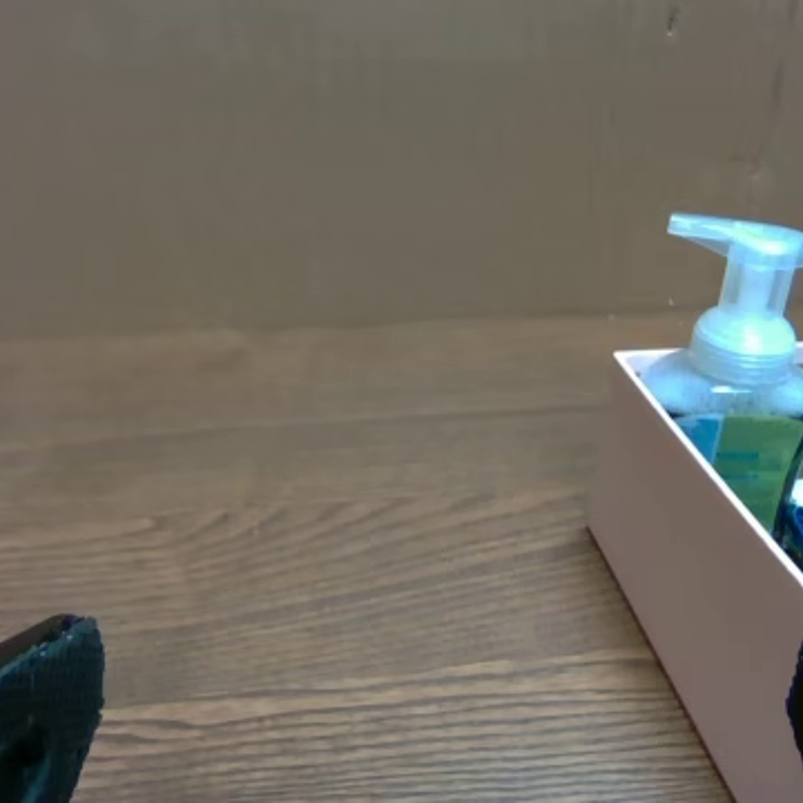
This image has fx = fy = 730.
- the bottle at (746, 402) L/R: right
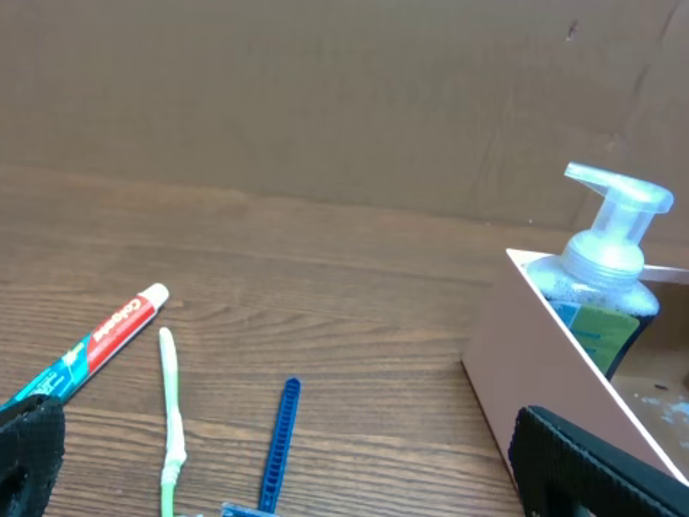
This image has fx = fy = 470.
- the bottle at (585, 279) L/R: right
